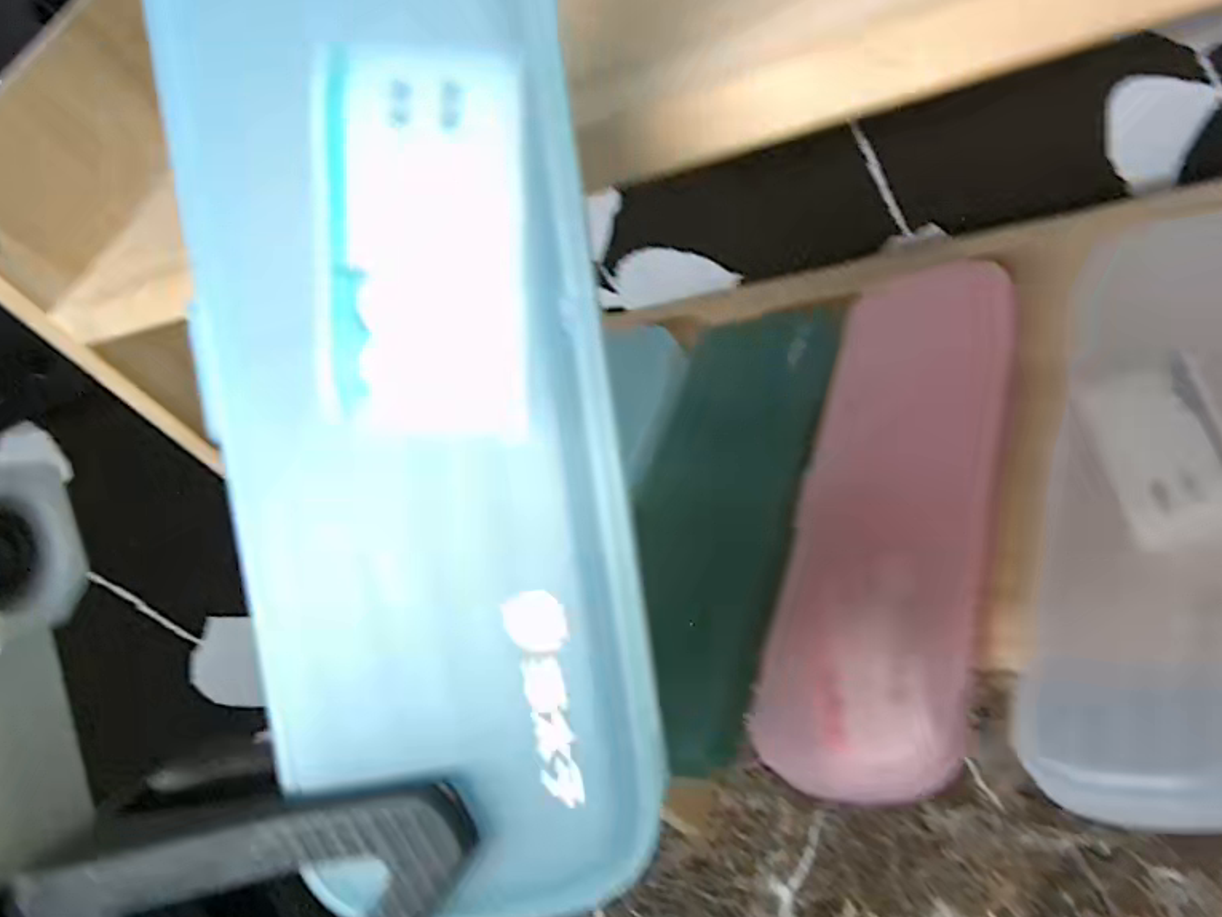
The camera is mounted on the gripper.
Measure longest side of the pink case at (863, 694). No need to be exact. 21 centimetres.
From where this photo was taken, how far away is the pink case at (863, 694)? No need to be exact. 36 centimetres.
